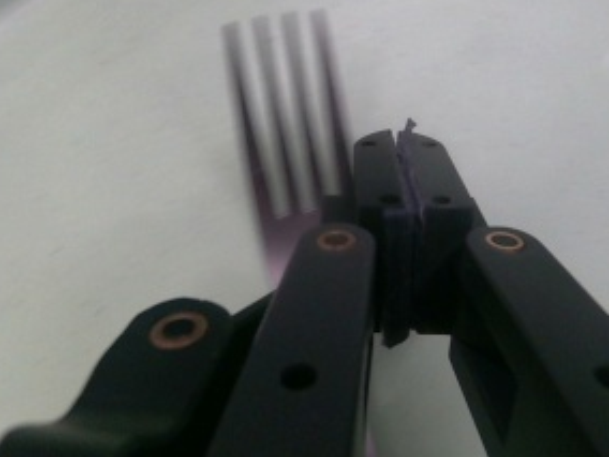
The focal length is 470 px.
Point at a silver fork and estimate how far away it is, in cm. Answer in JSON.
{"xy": [301, 164], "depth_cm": 10.6}
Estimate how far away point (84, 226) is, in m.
0.099
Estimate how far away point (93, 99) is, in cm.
10.1
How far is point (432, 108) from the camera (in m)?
0.111
